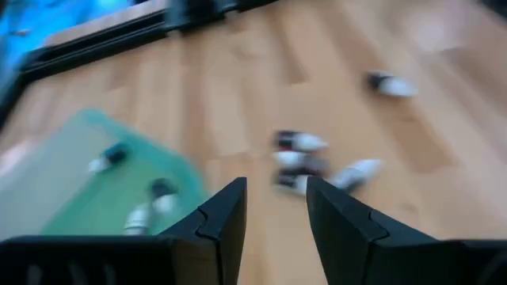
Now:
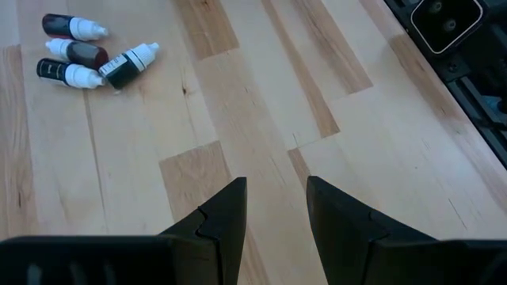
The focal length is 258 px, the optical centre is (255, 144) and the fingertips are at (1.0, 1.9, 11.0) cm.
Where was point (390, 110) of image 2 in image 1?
out of view
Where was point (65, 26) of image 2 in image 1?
[291, 138]
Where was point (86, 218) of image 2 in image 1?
out of view
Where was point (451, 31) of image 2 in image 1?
out of view
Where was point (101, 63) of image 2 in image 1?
[328, 174]
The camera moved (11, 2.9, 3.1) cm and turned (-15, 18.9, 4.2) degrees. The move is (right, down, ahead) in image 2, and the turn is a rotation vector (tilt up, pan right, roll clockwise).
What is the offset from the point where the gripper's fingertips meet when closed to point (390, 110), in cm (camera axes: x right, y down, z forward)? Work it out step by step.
In image 1: out of view, so can't triangulate
Estimated depth ≈ 20.0 cm
Right of the camera = (x - centre x) * depth / focal length = (390 - 255) * 20.0 / 258 = 10.5 cm
Down from the camera = (y - centre y) * depth / focal length = (110 - 144) * 20.0 / 258 = -2.6 cm
From the fingertips = (right, down, depth) - fingertips = (10.5, -2.6, 20.0) - (1.0, 1.9, 11.0) = (9.5, -4.5, 9.0) cm
Would the fingertips close on that exact spot? no
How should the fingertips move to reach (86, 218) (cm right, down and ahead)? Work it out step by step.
In image 1: out of view, so can't triangulate
Estimated depth ≈ 17.4 cm
Right of the camera = (x - centre x) * depth / focal length = (86 - 255) * 17.4 / 258 = -11.4 cm
Down from the camera = (y - centre y) * depth / focal length = (218 - 144) * 17.4 / 258 = 5.0 cm
From the fingertips = (right, down, depth) - fingertips = (-11.4, 5.0, 17.4) - (1.0, 1.9, 11.0) = (-12.4, 3.1, 6.4) cm
Would the fingertips close on that exact spot? no
